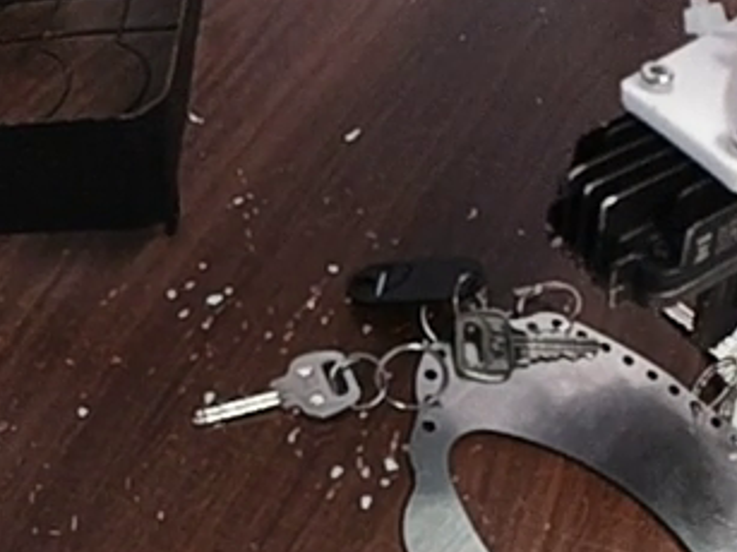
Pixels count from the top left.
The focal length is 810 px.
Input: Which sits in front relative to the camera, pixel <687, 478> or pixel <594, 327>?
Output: pixel <687, 478>
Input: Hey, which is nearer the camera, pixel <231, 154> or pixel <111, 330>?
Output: pixel <111, 330>
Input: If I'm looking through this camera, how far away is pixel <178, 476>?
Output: 235 mm
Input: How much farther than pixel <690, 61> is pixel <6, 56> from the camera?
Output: 194 mm
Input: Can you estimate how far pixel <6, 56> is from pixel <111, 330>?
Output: 170 mm
